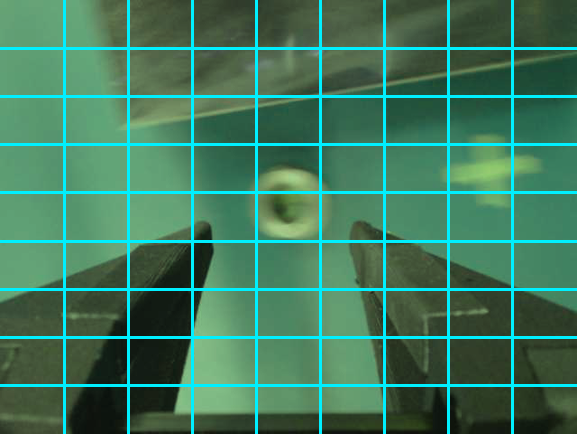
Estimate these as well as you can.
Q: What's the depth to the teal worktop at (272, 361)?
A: Close to 0.230 meters.
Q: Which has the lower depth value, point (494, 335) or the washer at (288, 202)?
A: point (494, 335)
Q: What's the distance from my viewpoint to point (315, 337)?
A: I'd estimate 0.225 meters.
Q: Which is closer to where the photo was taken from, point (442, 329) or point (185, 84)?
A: Point (442, 329) is the nearer one.
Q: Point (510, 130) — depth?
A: 0.200 meters, roughly.
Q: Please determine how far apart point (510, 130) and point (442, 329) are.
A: Close to 0.136 meters.
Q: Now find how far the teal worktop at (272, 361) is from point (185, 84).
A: Around 0.112 meters.
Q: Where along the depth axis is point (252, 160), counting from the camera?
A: Looks like 0.211 meters.
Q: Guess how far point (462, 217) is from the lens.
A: 0.209 meters from the camera.
